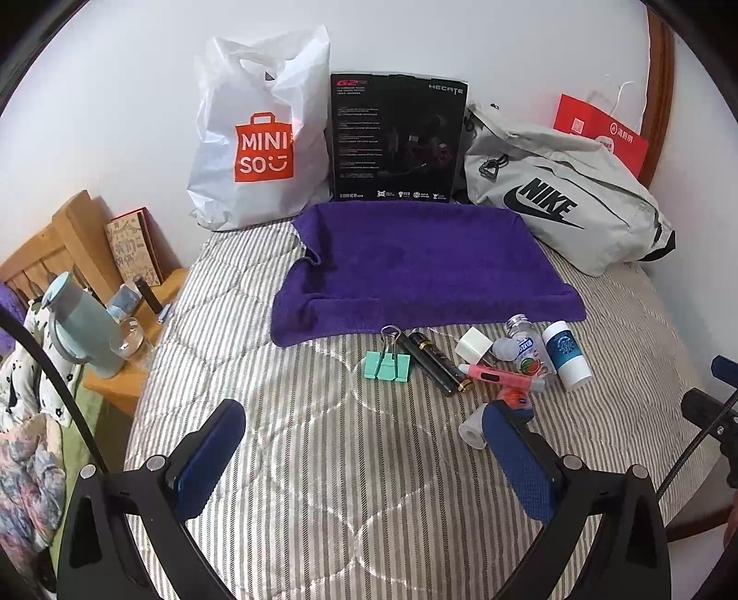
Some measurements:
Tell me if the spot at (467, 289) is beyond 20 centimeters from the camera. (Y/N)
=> Y
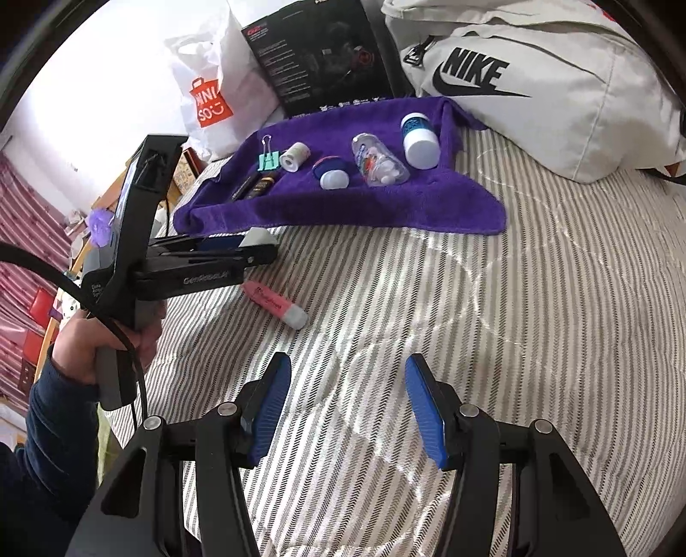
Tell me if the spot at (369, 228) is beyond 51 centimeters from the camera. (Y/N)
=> N
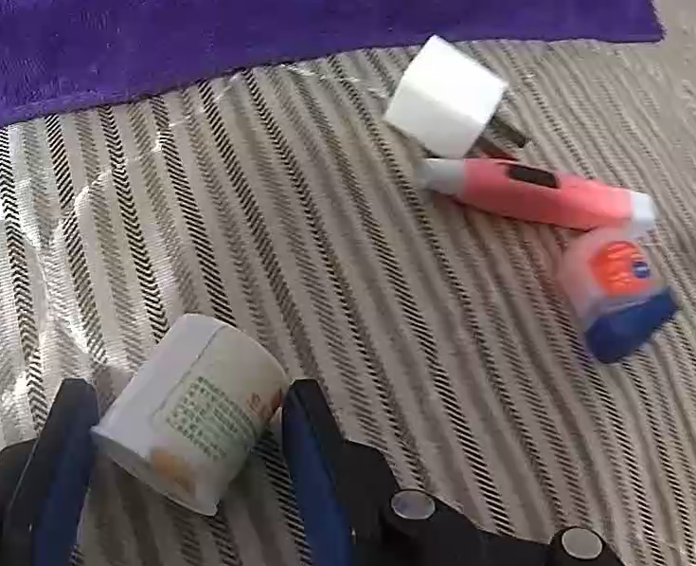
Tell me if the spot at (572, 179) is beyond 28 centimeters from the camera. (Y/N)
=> N
